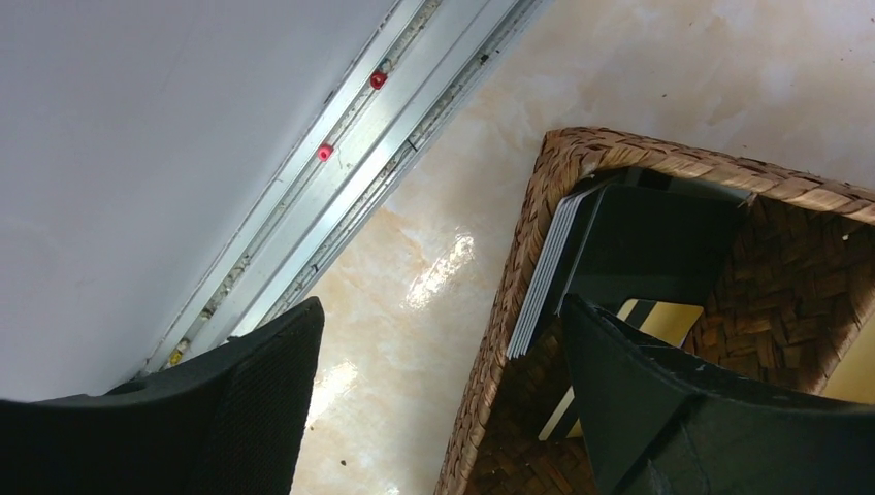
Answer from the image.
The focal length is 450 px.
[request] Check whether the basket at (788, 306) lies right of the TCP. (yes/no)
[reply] yes
